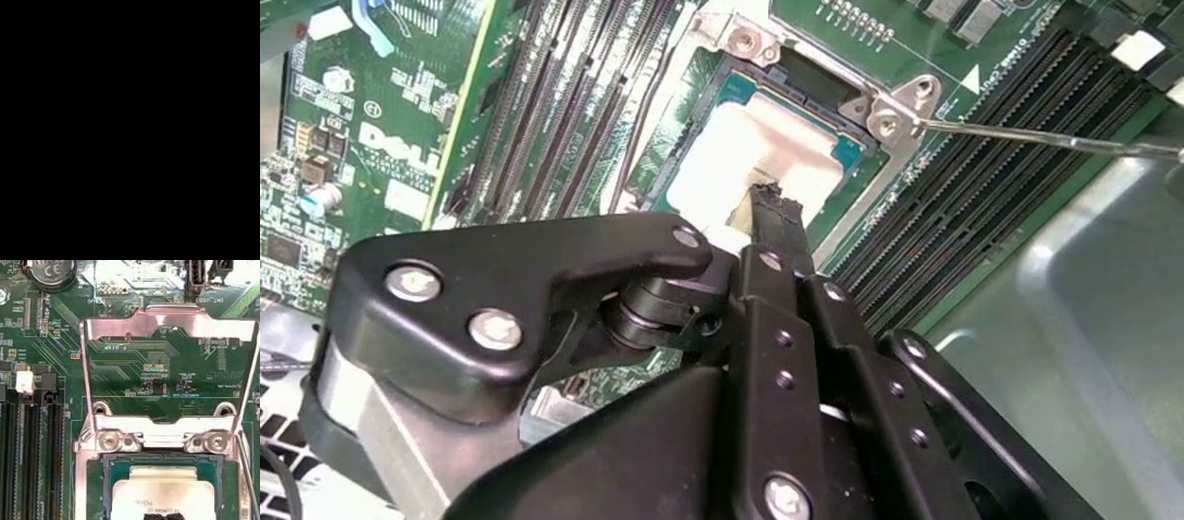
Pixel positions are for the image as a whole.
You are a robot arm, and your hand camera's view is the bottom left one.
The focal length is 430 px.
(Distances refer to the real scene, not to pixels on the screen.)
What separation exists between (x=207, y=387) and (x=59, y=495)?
0.261 feet

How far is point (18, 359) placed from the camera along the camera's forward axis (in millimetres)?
195

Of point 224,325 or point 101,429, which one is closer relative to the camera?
point 224,325

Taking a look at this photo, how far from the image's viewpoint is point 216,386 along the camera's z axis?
7.59 inches

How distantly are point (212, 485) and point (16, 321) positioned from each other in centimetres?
11.2

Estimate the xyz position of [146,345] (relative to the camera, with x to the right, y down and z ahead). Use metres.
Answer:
(0.007, -0.020, 0.194)

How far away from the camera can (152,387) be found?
19.3cm

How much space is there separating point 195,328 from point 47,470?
93 millimetres

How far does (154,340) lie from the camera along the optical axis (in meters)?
0.192

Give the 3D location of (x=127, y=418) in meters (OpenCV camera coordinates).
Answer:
(-0.001, 0.012, 0.189)

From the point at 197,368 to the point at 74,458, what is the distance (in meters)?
0.067

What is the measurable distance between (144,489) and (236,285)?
0.099 metres

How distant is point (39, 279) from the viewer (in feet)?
0.623

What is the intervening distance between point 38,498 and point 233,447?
0.285 feet

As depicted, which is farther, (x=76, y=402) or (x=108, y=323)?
(x=76, y=402)

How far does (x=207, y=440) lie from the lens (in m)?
0.186

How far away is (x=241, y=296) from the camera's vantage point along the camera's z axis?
0.194 m

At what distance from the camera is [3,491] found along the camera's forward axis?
0.190 meters

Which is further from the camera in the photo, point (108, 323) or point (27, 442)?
point (27, 442)

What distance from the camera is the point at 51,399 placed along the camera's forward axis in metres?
0.183

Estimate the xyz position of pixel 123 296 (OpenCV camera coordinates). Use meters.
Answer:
(-0.003, -0.043, 0.195)
